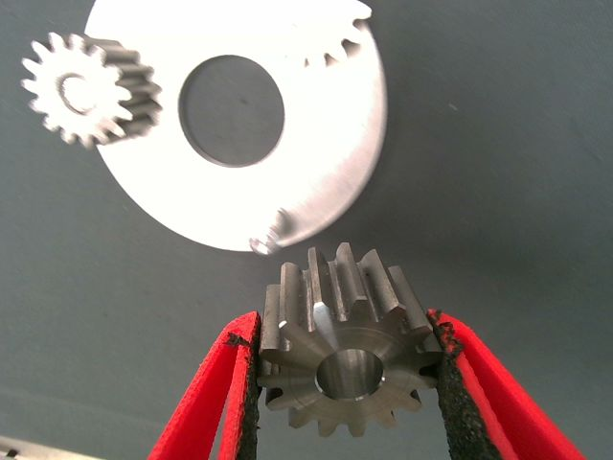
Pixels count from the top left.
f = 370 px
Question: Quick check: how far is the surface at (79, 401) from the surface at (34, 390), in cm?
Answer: Estimated: 3 cm.

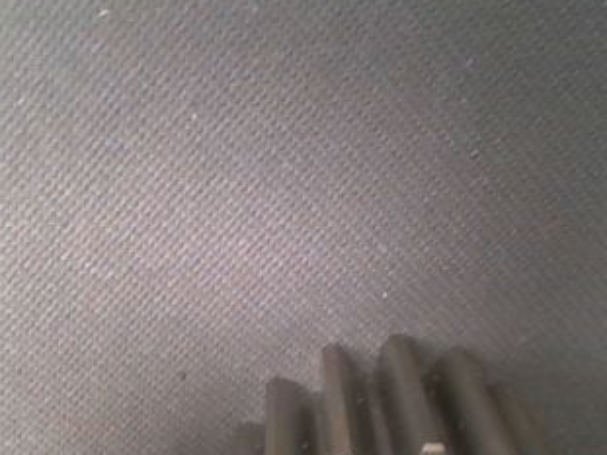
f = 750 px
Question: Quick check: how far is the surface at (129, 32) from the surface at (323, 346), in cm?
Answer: Estimated: 4 cm.

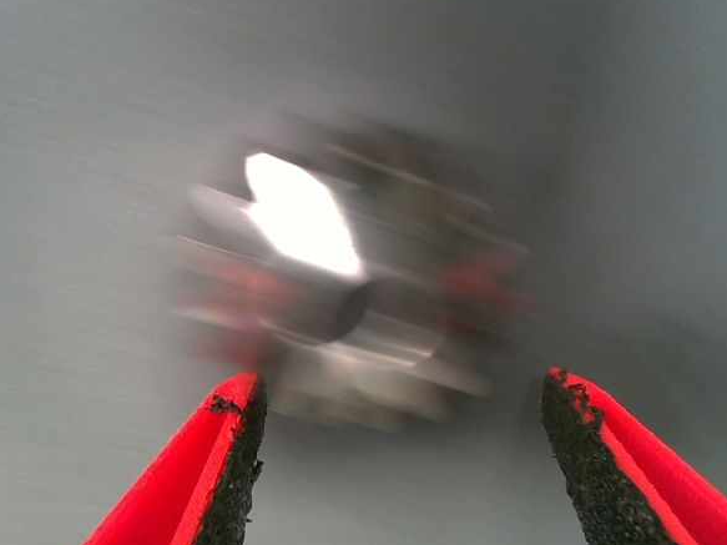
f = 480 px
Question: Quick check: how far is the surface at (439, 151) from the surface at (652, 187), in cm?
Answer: Estimated: 4 cm.

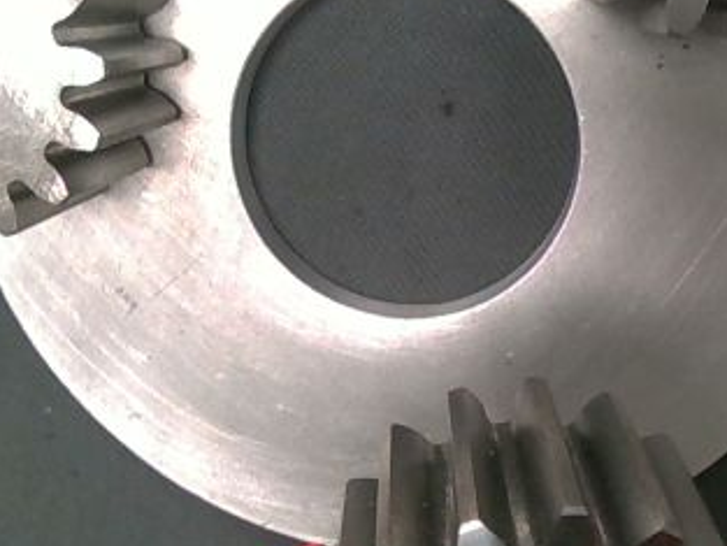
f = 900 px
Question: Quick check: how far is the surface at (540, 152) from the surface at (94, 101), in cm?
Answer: Estimated: 7 cm.

